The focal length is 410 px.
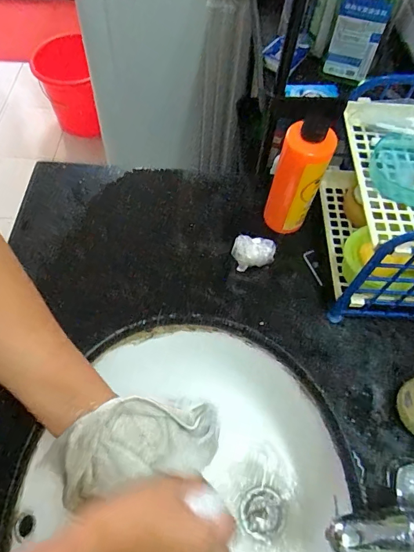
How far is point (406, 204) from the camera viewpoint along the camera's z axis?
0.44 metres

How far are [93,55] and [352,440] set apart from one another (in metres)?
1.04

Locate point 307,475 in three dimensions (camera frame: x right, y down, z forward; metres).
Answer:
(0.137, 0.274, 0.601)

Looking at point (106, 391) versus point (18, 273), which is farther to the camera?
point (106, 391)

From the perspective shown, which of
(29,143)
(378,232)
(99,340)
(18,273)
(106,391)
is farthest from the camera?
(29,143)

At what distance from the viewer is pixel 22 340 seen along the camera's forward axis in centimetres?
34.0

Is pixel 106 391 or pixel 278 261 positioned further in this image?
pixel 278 261

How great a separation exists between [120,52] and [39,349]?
2.973ft

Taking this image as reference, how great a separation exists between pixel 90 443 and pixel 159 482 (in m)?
0.07

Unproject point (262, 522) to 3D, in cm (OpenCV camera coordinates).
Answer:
(7.2, 32.4, 57.6)

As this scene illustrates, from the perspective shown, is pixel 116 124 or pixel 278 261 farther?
pixel 116 124

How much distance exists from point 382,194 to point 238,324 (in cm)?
23.4

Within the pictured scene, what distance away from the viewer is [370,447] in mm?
480

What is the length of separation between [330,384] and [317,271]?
0.15m

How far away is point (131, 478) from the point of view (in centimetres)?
37.2

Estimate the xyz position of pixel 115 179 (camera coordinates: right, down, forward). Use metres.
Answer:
(-0.150, -0.159, 0.648)

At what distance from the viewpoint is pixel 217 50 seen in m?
0.92

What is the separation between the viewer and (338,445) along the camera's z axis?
49.6 centimetres

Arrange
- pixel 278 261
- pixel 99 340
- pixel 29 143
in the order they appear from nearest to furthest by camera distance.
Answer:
pixel 99 340, pixel 278 261, pixel 29 143

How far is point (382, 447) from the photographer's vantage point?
0.48 meters

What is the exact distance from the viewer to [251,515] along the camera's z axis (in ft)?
1.90

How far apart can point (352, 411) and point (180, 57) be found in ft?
2.90

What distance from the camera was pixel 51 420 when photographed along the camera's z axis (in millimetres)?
364
